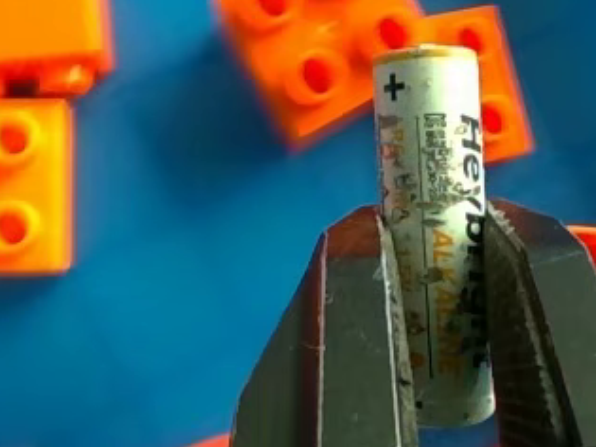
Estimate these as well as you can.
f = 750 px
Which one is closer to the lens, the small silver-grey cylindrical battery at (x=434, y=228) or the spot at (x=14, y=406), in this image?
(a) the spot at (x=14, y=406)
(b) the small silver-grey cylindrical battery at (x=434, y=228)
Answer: (b) the small silver-grey cylindrical battery at (x=434, y=228)
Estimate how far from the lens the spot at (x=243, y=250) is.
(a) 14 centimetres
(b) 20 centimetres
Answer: (a) 14 centimetres
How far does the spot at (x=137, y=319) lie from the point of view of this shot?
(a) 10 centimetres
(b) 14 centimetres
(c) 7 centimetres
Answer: (b) 14 centimetres
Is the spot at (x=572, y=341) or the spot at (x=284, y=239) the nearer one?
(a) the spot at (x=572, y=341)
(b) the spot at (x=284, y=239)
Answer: (a) the spot at (x=572, y=341)
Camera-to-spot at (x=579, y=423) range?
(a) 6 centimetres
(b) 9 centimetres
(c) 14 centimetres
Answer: (a) 6 centimetres
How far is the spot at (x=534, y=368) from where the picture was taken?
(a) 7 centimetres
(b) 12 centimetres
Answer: (a) 7 centimetres
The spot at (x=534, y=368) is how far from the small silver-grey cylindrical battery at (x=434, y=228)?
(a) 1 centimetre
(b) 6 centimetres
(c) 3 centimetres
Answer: (c) 3 centimetres
